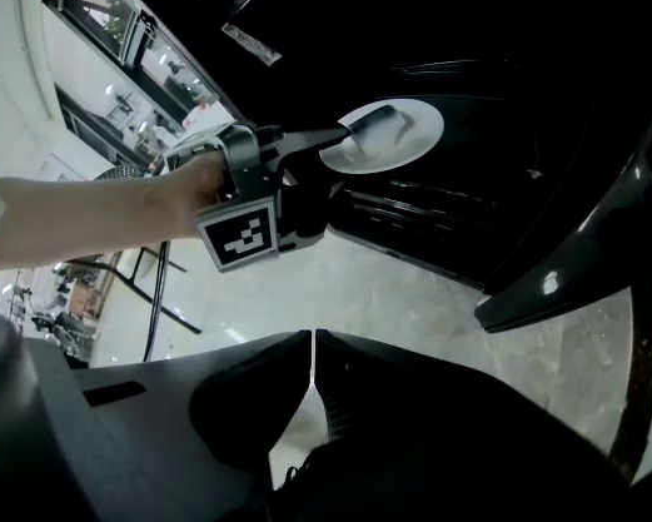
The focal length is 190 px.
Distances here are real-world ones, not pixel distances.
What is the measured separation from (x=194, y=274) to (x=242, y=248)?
830mm

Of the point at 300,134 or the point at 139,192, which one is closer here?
the point at 139,192

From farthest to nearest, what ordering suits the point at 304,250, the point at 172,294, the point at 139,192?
1. the point at 172,294
2. the point at 304,250
3. the point at 139,192

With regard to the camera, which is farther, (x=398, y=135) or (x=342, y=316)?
(x=342, y=316)

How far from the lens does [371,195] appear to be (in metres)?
0.305

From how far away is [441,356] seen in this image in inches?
11.73

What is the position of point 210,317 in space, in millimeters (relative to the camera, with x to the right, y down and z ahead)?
(-405, 209, 603)

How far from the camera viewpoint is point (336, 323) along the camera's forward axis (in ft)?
1.339

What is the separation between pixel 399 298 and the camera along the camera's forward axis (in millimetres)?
368

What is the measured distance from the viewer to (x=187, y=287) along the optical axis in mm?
751

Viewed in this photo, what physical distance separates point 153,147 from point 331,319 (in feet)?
8.311

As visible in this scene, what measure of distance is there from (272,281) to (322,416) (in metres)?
0.360

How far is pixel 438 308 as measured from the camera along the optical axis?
32.8 centimetres

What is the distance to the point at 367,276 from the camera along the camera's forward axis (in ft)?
1.362

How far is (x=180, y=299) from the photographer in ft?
2.436

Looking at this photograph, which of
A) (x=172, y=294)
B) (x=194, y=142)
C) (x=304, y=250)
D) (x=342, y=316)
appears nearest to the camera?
(x=194, y=142)

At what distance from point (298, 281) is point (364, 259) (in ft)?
0.592

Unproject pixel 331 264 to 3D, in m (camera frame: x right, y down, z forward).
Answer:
(0.013, 0.009, 0.467)

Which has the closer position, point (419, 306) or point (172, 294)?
point (419, 306)

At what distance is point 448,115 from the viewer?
0.660ft

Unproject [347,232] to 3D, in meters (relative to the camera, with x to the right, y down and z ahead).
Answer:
(0.048, -0.064, 0.418)

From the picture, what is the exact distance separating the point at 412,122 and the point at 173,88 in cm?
158.2

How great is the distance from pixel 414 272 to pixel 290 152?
0.328 metres
